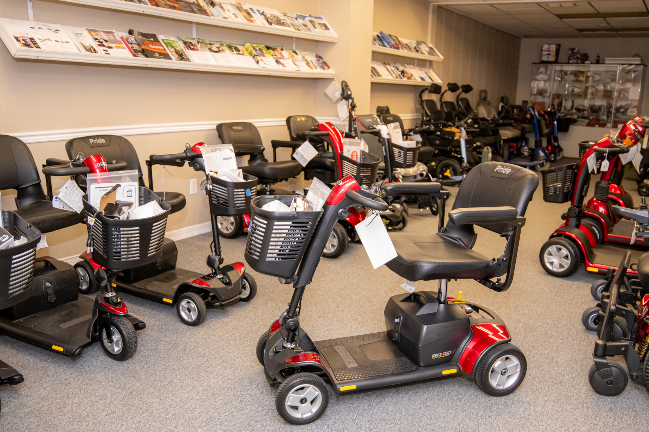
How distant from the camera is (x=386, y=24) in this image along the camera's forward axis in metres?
7.10

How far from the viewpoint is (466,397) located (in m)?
2.27

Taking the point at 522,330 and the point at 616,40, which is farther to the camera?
the point at 616,40

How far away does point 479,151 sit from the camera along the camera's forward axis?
8080mm

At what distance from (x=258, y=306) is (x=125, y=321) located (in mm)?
879

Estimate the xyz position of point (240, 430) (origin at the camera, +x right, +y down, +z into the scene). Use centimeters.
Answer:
(-34, 86, 205)

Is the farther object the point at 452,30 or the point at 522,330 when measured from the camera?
the point at 452,30

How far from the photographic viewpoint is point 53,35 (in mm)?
3376

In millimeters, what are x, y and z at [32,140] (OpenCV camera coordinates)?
(-1942, -504, 3497)

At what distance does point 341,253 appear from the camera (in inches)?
163

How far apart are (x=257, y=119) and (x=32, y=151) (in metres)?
2.25

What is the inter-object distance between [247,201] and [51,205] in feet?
4.11

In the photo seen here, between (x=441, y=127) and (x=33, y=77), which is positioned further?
(x=441, y=127)

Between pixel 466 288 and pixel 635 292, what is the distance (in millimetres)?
1108

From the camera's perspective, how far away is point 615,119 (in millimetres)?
11251

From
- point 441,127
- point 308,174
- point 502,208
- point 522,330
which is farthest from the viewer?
point 441,127

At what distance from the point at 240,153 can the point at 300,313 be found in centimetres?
165

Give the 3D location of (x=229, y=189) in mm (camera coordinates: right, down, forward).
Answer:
(-527, -145, 2852)

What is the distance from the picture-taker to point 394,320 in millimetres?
2347

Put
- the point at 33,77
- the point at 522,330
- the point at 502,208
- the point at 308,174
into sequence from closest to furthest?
the point at 502,208 → the point at 522,330 → the point at 33,77 → the point at 308,174

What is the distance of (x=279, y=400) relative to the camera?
202 centimetres

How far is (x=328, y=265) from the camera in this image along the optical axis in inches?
158

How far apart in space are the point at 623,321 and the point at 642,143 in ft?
11.1
